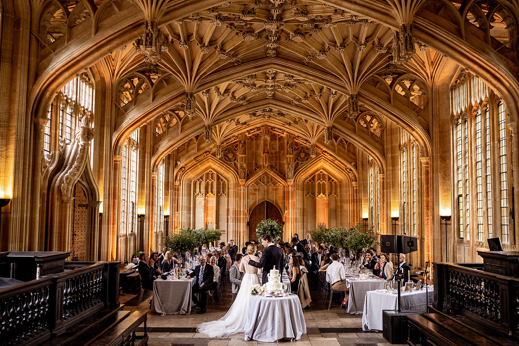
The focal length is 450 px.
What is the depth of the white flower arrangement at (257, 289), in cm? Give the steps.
Endpoints: (249, 289), (265, 289)
True size ≈ 24.3 cm
Size in the image = 265 − 249 = 16 px
Depth = focal length × true size / size in the image = 450 × 24.3 / 16 = 683.4 cm
